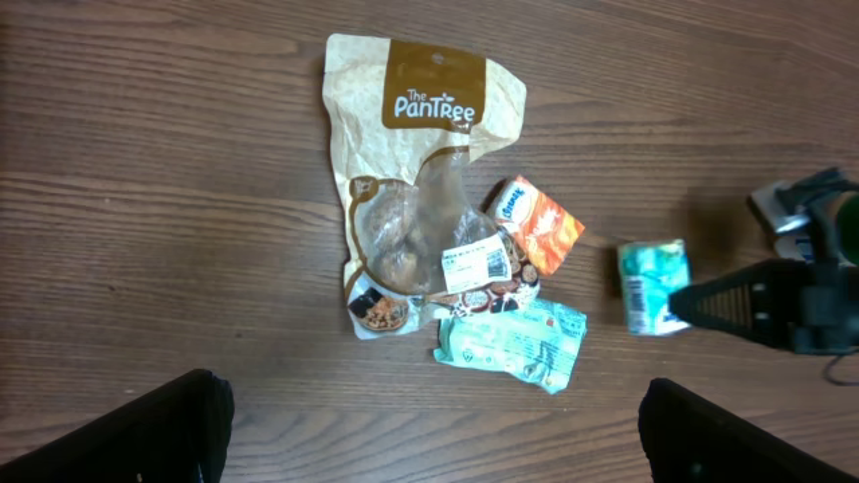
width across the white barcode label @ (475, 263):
3.1 centimetres.
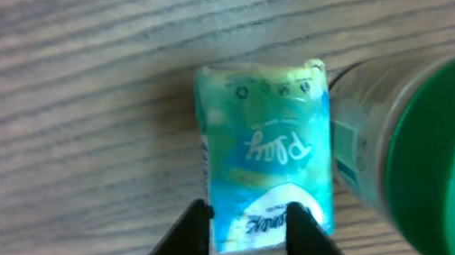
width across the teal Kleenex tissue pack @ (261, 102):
4.7 centimetres.
